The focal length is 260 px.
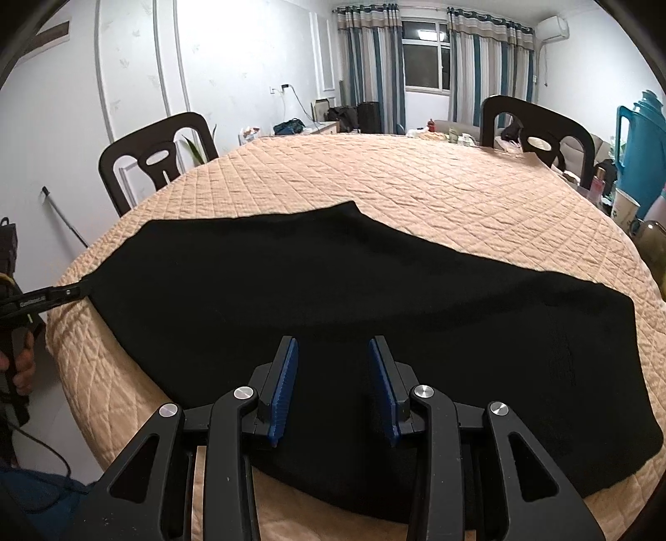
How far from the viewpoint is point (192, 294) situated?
0.193 meters

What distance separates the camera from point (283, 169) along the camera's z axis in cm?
43.1

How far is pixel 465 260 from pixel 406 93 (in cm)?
438.5

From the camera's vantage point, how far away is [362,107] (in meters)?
3.314

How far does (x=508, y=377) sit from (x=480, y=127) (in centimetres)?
68.7

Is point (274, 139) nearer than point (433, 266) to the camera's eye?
No

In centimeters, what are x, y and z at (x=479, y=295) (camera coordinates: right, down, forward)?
(10.5, 1.2, 16.0)

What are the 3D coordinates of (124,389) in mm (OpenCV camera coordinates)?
(-153, 82, 129)

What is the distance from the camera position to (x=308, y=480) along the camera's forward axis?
90 mm

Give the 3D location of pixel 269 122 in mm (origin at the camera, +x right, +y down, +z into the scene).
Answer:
(-615, -1571, 2167)

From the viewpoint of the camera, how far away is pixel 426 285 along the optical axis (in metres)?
0.177

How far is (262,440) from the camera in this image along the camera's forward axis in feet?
0.209

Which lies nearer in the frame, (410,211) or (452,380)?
(452,380)

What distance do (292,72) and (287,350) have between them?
10.711ft

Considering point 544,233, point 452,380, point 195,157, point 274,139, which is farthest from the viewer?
point 195,157

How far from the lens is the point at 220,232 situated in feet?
0.880

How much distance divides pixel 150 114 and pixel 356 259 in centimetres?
175.1

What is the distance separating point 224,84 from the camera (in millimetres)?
1492

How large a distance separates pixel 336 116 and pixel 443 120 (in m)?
1.759

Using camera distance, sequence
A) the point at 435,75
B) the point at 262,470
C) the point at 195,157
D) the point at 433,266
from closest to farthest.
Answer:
the point at 262,470, the point at 433,266, the point at 195,157, the point at 435,75

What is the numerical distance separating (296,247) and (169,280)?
128 mm

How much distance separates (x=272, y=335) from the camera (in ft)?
0.515

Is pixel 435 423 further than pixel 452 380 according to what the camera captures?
No
